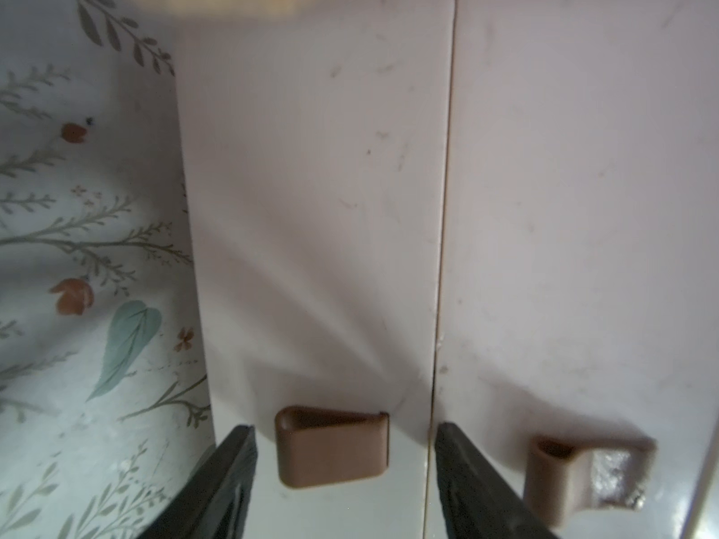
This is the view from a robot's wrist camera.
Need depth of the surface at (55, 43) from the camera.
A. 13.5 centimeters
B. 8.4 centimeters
B
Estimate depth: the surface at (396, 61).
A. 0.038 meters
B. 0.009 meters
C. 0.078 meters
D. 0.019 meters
C
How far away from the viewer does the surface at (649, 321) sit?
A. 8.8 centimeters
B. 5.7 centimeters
A
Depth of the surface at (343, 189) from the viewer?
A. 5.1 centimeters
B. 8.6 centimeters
B
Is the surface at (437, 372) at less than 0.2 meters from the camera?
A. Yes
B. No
A
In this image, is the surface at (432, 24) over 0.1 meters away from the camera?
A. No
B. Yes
A
